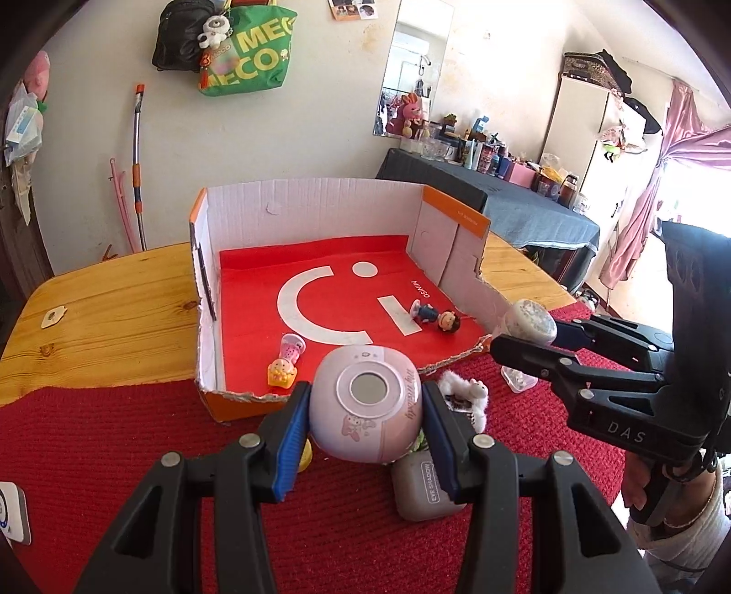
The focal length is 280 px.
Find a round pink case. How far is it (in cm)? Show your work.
Pixel: (366, 390)
Edge pixels: (310, 402), (421, 405)
Span in the image = sqrt((421 - 310)**2 + (405 - 402)**2) = 111 px
Actual span ~ 4.3 cm
Depth = focal length * actual span / span in the image = 280 * 4.3 / 111 = 10.8 cm
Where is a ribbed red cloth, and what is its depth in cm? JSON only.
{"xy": [366, 547], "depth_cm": 13.1}
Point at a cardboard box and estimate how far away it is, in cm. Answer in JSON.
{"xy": [242, 217], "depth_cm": 28.3}
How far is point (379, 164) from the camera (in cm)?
124.3
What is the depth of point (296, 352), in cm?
21.9
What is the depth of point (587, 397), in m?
0.090
